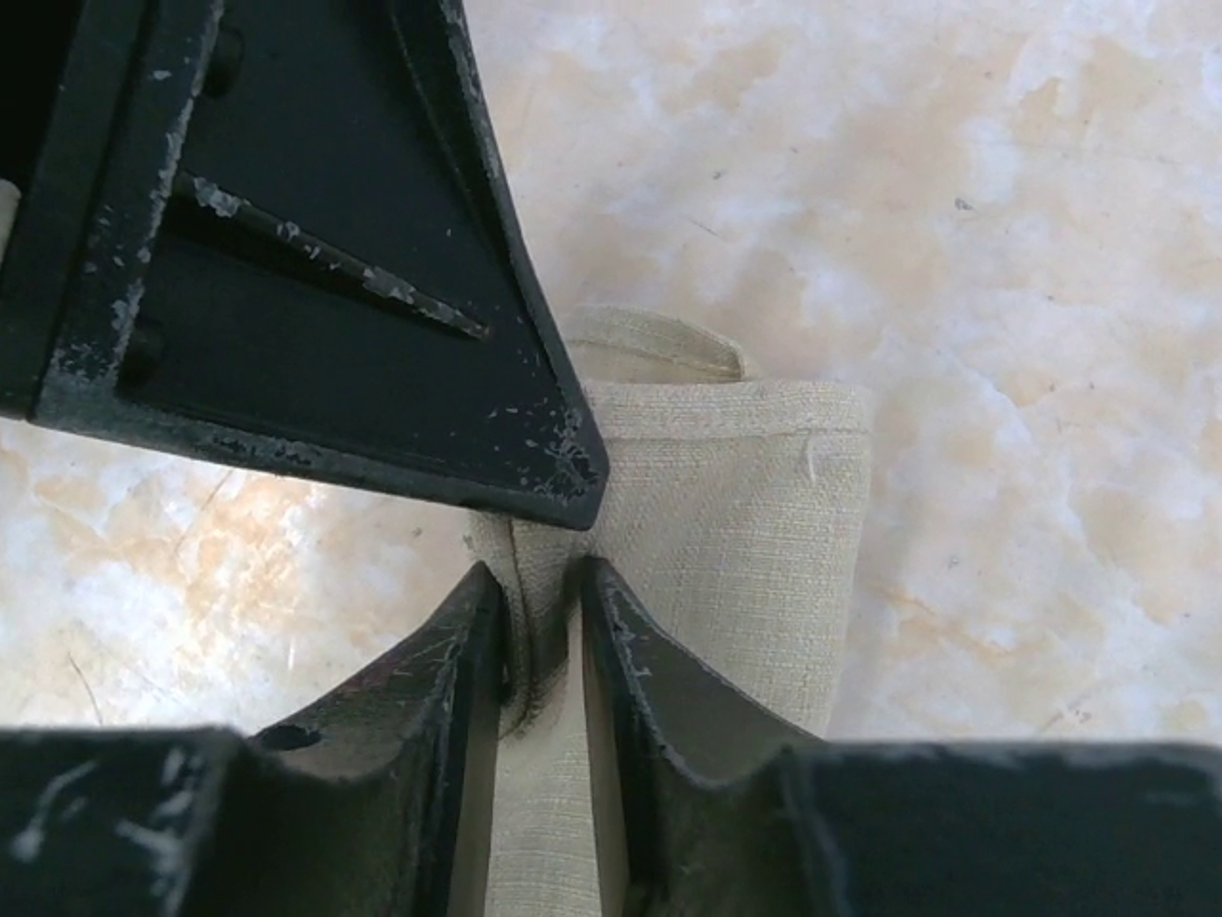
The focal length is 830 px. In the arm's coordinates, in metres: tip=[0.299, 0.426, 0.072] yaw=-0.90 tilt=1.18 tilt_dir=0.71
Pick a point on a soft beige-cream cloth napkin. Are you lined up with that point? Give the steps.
Soft beige-cream cloth napkin: pixel (730, 516)
Spot straight below the gripper: (547, 583)
Gap right in the picture ~ 0.036 m
Gap up in the picture ~ 0.015 m
Picture right, in the arm's axes = (cos(yaw), sin(yaw)) = (cos(-0.90), sin(-0.90)) = (0.622, -0.783)
Picture up, in the arm's axes = (-sin(yaw), cos(yaw)) = (0.783, 0.622)
Move = gap right * picture right + gap up * picture up = 0.036 * (0.622, -0.783) + 0.015 * (0.783, 0.622) = (0.034, -0.019) m
New position = tip + move = (0.299, 0.426) + (0.034, -0.019) = (0.333, 0.407) m
Distance to move = sqrt(0.034**2 + (-0.019)**2) = 0.039 m
Lined up (within 0.02 m)? 0.039 >= 0.02, so no
